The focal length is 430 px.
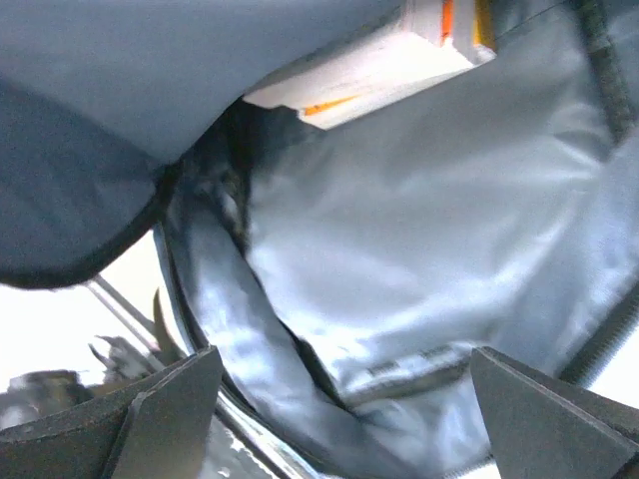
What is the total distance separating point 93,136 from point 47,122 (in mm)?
22

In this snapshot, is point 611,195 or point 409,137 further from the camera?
point 409,137

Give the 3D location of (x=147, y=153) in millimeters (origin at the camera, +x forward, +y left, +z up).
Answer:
(254, 97, 49)

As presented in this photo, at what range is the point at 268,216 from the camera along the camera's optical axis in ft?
1.045

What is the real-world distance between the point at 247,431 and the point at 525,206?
29.4cm

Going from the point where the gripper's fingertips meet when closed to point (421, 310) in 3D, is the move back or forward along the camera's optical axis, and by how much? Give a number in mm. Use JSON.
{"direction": "forward", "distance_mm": 85}

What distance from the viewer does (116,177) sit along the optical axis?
237 millimetres

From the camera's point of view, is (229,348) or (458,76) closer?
(458,76)

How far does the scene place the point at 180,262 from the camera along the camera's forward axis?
0.989 feet

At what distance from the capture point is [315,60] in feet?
0.697

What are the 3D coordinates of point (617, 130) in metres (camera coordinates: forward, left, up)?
(0.174, -0.127, 0.047)

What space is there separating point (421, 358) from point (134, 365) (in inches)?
15.29

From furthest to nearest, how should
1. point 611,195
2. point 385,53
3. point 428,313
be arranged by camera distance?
point 428,313
point 385,53
point 611,195

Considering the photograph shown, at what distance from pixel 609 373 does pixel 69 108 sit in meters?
0.286

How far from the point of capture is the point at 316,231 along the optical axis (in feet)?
0.940

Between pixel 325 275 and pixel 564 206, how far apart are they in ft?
0.464

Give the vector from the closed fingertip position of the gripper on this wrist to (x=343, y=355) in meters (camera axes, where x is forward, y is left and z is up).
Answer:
(0.113, -0.006, -0.032)

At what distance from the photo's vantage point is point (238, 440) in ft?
1.245

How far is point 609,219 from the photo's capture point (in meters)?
0.163

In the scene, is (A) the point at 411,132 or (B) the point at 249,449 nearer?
(A) the point at 411,132

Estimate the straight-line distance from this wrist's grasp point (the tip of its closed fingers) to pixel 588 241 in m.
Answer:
0.110

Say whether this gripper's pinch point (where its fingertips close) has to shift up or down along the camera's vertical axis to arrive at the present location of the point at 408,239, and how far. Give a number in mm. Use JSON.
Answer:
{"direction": "up", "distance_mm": 38}

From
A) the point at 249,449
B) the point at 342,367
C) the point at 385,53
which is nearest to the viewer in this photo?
the point at 385,53

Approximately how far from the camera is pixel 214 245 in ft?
1.012

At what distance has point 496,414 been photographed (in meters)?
0.116

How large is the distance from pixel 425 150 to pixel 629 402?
6.45 inches

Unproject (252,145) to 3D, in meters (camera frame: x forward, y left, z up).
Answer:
(0.336, 0.051, 0.072)
